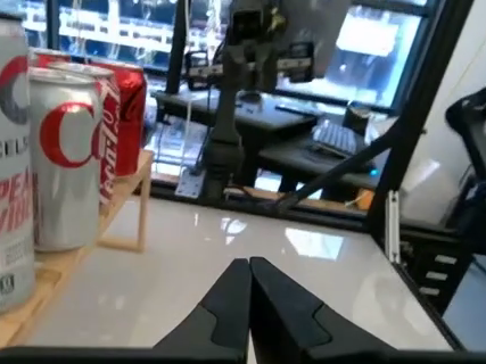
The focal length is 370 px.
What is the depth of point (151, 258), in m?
0.591
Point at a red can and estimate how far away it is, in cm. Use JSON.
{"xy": [130, 73], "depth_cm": 37.9}
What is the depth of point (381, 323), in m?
0.535
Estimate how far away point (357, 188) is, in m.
0.989
